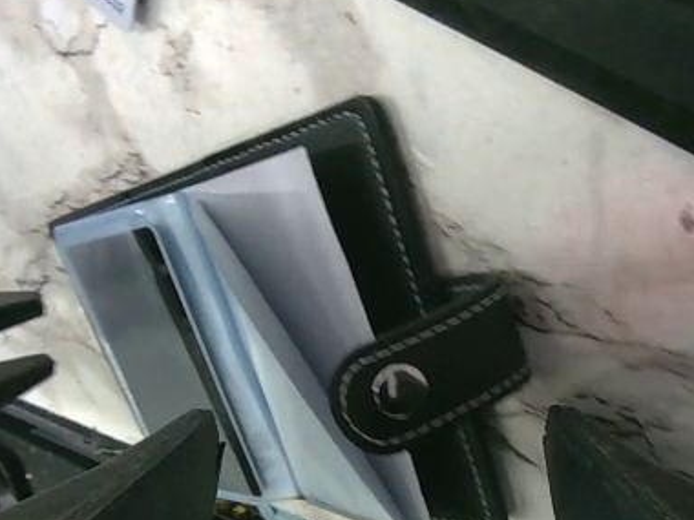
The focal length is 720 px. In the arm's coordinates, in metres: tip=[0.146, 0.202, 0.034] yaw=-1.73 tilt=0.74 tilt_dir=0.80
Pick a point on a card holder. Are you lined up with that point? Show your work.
Card holder: at (444, 360)
Spot straight below the gripper: (446, 374)
Gap right in the picture ~ 0.015 m
Gap up in the picture ~ 0.020 m
Picture right, in the arm's axes = (cos(yaw), sin(yaw)) = (cos(-1.73), sin(-1.73)) = (-0.159, -0.987)
Picture up, in the arm's axes = (-sin(yaw), cos(yaw)) = (0.987, -0.159)
Move = gap right * picture right + gap up * picture up = 0.015 * (-0.159, -0.987) + 0.020 * (0.987, -0.159) = (0.017, -0.018) m
New position = tip + move = (0.146, 0.202) + (0.017, -0.018) = (0.163, 0.184) m
Length of the move = sqrt(0.017**2 + (-0.018)**2) = 0.025 m
Lined up (within 0.02 m)? 0.025 >= 0.02, so no
